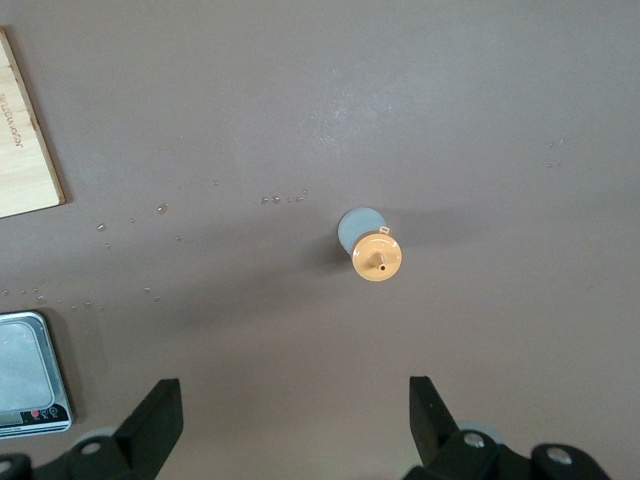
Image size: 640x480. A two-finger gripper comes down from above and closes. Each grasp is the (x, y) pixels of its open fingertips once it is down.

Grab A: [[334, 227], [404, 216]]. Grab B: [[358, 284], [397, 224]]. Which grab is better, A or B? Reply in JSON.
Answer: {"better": "B", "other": "slips"}

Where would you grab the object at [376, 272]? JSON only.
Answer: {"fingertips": [[345, 268], [403, 238]]}

